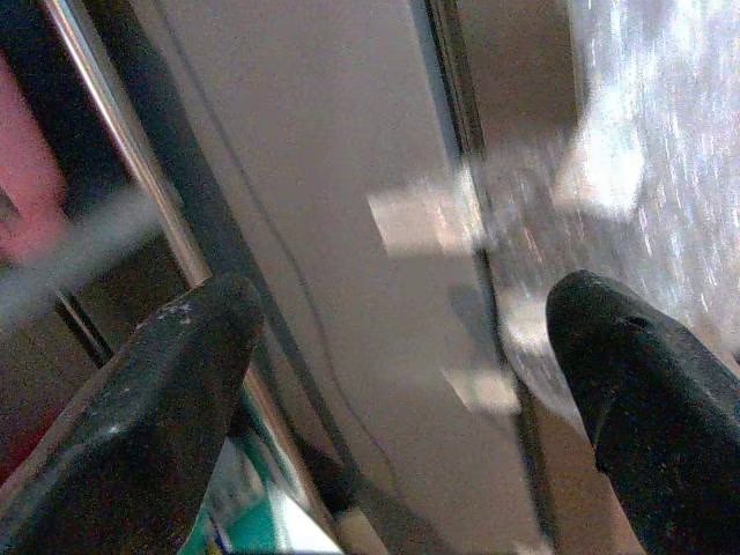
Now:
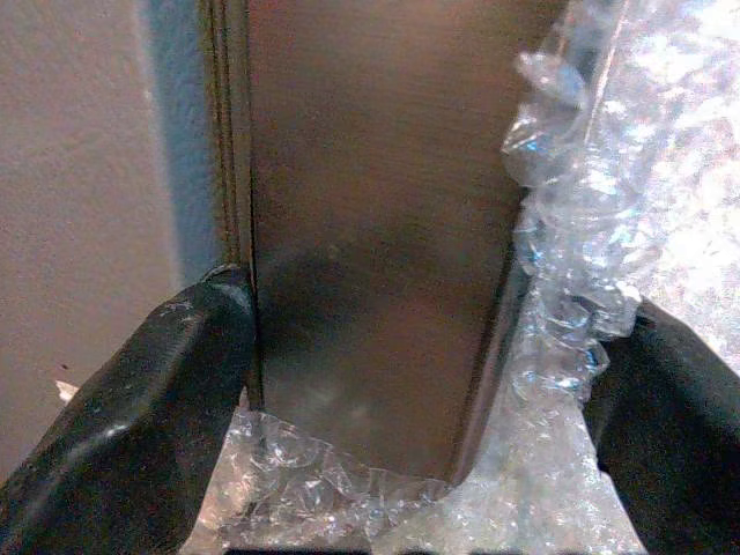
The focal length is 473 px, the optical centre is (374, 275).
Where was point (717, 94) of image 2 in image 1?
out of view
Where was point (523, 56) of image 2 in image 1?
out of view
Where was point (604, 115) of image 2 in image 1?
out of view
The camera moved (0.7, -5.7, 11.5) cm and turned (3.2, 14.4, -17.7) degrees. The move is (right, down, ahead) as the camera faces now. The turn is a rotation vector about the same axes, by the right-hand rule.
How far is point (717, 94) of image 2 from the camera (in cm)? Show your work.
Match in image 1: out of view, so can't triangulate
Depth by eye ~ 7.4 cm
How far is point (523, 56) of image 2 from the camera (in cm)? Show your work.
Match in image 1: out of view, so can't triangulate
Depth by eye ~ 6.1 cm
